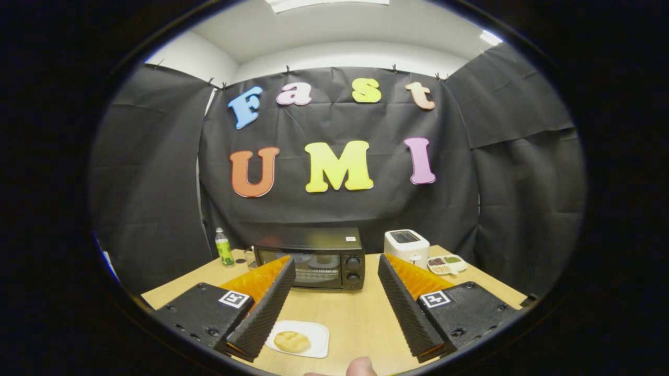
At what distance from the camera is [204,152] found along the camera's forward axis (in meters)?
0.799

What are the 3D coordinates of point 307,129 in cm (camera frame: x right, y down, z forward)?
(-17.7, -42.7, 89.3)

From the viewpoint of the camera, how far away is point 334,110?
89.4cm

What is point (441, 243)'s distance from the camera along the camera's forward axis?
863 millimetres

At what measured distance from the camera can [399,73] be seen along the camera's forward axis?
90.3cm

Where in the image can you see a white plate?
(313, 334)

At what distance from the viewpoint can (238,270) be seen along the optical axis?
57.7 centimetres

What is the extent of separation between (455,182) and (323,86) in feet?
3.521

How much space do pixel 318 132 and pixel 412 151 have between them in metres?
0.541

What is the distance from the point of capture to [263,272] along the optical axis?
0.106m

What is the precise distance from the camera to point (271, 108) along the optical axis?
0.880 m

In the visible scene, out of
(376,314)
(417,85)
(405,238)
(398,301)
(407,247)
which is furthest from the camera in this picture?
(417,85)

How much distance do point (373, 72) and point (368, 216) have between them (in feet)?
3.762

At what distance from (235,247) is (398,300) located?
3.429 feet

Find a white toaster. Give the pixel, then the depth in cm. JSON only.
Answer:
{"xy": [406, 245], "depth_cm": 48.1}

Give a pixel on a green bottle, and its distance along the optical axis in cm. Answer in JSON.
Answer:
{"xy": [224, 247], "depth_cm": 56.2}

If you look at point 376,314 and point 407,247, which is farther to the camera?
point 407,247

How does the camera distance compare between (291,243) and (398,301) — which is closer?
(398,301)

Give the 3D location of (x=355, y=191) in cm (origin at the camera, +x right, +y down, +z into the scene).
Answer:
(8.3, -1.8, 87.4)

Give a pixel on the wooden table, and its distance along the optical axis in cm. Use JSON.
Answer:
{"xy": [360, 318], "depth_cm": 32.8}

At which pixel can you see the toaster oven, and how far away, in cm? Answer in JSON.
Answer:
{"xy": [313, 258], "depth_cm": 44.8}

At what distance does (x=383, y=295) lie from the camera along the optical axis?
16.96 inches
